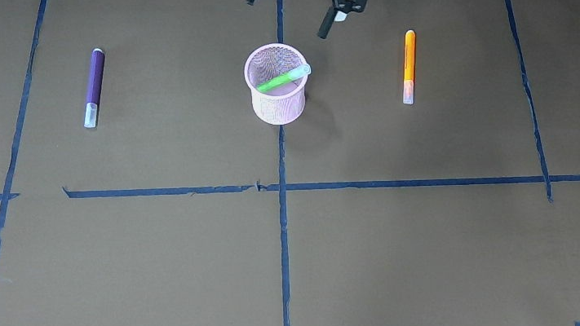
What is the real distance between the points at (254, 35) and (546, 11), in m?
0.509
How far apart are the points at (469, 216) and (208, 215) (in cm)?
38.2
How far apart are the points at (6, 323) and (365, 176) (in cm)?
52.8
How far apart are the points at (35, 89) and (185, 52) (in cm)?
23.7
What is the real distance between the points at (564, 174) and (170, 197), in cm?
59.3
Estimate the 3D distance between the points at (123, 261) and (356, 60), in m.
0.467
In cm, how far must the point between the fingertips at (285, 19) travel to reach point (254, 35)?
29.3
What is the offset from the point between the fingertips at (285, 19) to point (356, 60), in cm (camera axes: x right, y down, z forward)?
9.9, 1.8, 27.6
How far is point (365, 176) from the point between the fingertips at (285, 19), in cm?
30.0
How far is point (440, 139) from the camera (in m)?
0.880
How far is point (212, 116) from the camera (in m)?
0.878
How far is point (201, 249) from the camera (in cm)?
79.2
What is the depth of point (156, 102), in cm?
88.0
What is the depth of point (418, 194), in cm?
84.1
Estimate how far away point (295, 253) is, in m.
0.794
